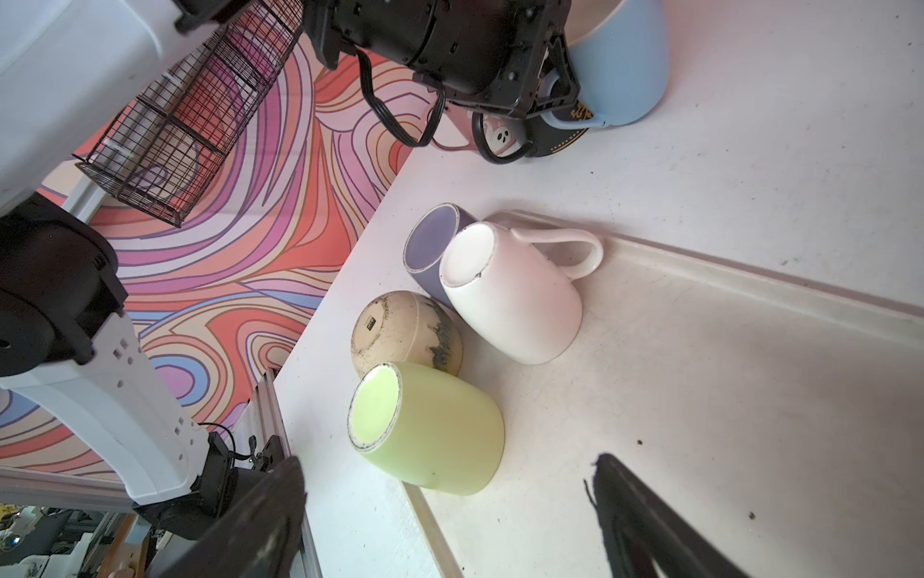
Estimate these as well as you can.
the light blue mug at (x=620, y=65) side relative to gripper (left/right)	right
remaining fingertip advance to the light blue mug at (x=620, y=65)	24.4 cm
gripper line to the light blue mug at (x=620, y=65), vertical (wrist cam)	12.0 cm up
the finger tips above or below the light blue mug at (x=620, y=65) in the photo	below
